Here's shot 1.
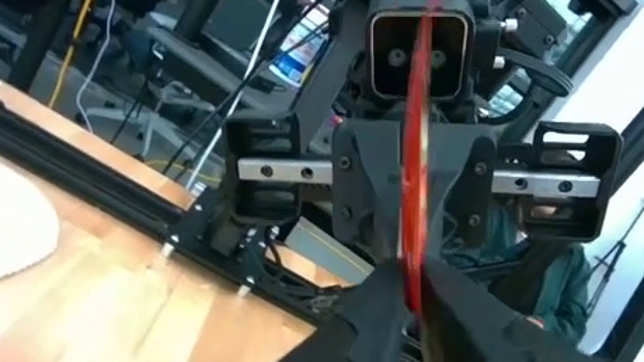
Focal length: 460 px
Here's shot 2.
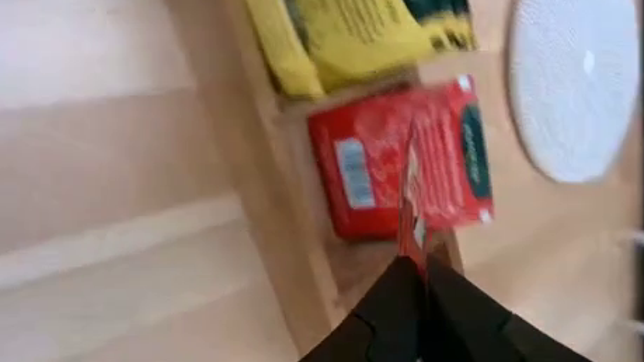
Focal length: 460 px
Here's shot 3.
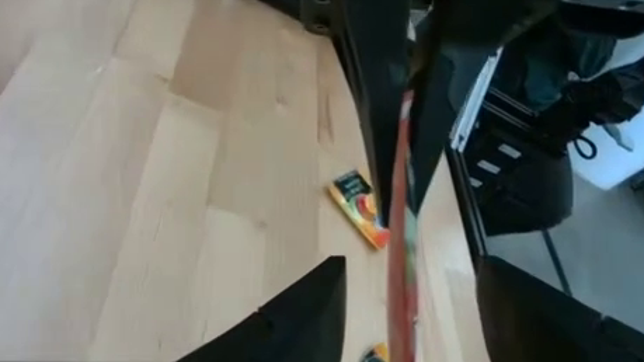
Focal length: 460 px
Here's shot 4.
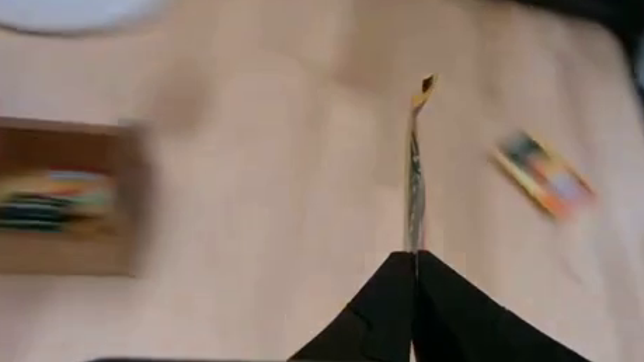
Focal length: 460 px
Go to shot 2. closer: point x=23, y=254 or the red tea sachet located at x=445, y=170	Point x=23, y=254.
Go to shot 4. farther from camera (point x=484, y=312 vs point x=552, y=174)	Point x=552, y=174.
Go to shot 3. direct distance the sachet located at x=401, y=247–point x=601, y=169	3.08m.
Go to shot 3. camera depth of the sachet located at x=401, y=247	0.11m.
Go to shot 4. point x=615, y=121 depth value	0.45m.
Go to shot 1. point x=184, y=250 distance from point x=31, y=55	1.67m.
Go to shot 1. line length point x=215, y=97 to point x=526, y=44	0.72m.
